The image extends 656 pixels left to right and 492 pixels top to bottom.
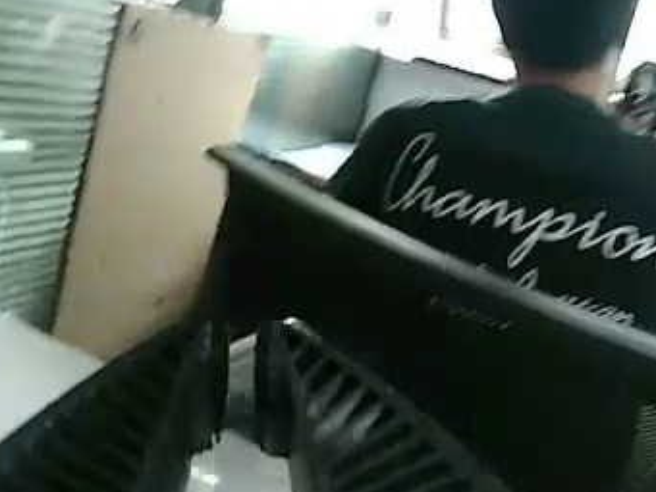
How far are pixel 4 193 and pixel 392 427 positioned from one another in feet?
4.02

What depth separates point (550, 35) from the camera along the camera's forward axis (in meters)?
0.93

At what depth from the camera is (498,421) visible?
0.67 metres

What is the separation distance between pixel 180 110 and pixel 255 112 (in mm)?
242

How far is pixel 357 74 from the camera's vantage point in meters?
2.08

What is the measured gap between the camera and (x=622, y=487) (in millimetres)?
642

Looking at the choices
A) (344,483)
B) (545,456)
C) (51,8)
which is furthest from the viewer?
(51,8)

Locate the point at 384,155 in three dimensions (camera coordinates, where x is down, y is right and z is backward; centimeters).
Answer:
(-10.0, 6.3, -96.0)

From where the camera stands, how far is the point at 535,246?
2.940 ft

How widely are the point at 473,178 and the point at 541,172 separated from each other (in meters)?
0.07

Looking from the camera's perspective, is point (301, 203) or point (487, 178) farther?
point (487, 178)

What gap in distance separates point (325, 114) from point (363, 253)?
4.513 ft

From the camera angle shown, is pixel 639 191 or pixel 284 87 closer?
pixel 639 191

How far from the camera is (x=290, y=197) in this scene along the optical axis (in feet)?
2.30

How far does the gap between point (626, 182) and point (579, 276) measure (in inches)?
4.24

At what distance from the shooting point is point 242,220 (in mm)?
735

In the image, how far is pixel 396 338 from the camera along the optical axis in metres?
0.69

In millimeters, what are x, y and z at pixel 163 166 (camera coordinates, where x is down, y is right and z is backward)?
(-141, -295, -1534)

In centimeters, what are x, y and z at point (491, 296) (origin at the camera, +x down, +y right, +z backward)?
(3.6, 11.8, -64.3)

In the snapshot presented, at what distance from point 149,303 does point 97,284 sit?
0.525ft

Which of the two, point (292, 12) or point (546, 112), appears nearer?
point (546, 112)

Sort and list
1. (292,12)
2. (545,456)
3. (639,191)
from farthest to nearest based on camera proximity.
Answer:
(292,12), (639,191), (545,456)

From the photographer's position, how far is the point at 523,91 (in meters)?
0.95
